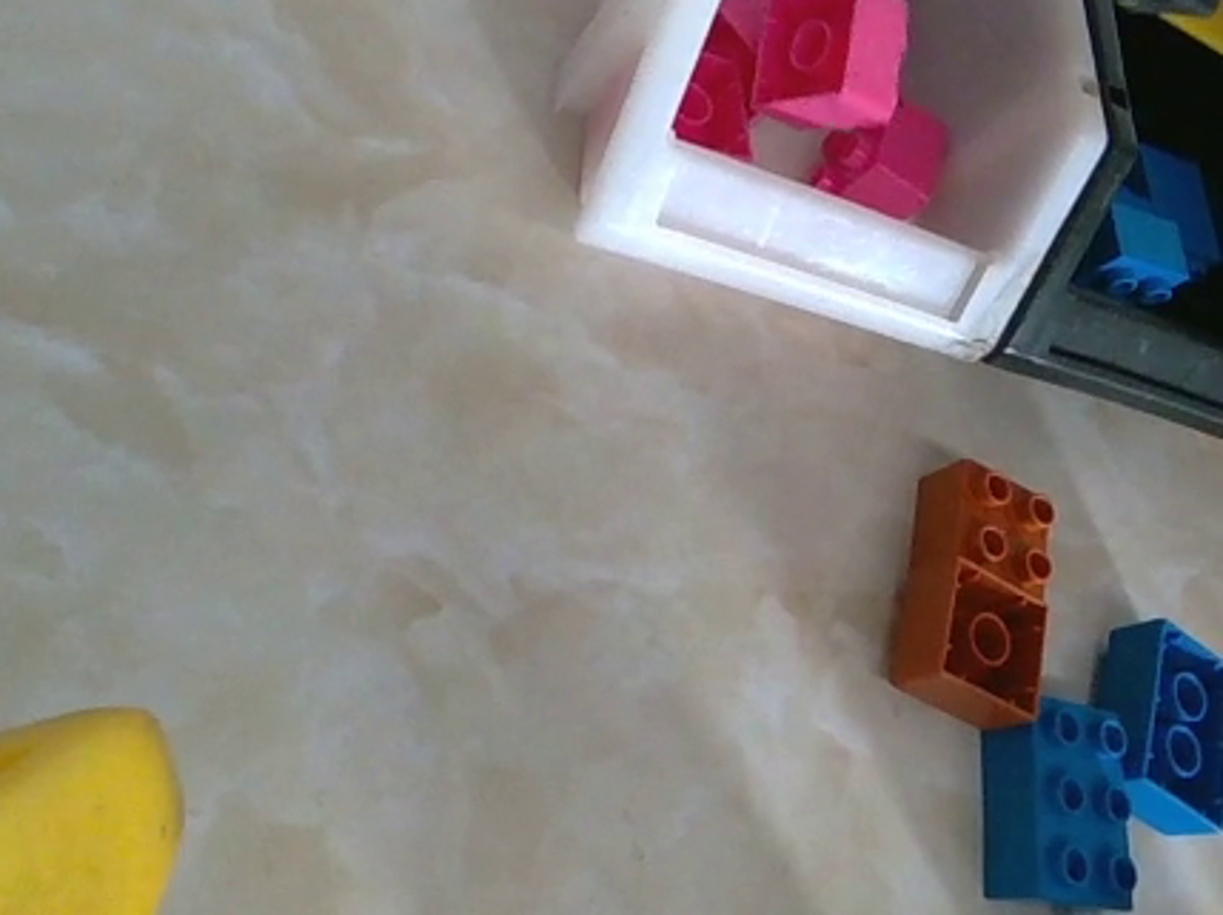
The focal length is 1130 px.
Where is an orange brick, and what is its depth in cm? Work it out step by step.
Location: (979, 580)
Edge pixels: (959, 717), (987, 468)
Span in pixels = √((987 − 959)² + (717 − 468)²) = 251 px
Real span ≈ 6.3 cm
Distance from the camera = focal length × real span ÷ span in pixels = 1130 × 6.3 ÷ 251 = 28.4 cm
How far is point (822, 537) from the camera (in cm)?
29.0
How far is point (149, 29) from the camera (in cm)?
24.5
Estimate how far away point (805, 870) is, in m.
0.252
